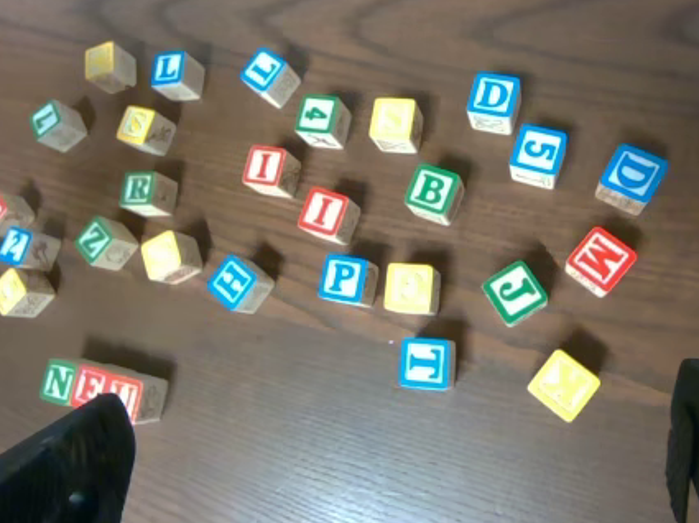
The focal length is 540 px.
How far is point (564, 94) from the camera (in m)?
0.377
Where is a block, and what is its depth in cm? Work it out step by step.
Location: (635, 173)
Opposite edges: (606, 166), (655, 191)
Size in the image = sqrt((655 - 606)^2 + (191 - 166)^2) = 55 px
Real size ≈ 3.1 cm
Distance from the camera = focal length * real size / size in the image = 540 * 3.1 / 55 = 30.4 cm
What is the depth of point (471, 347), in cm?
35.4
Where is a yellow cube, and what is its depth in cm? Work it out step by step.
Location: (564, 385)
Opposite edges: (541, 368), (586, 403)
Size in the image = sqrt((586 - 541)^2 + (403 - 368)^2) = 57 px
Real size ≈ 3.1 cm
Distance from the camera = focal length * real size / size in the image = 540 * 3.1 / 57 = 29.4 cm
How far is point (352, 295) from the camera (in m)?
0.355
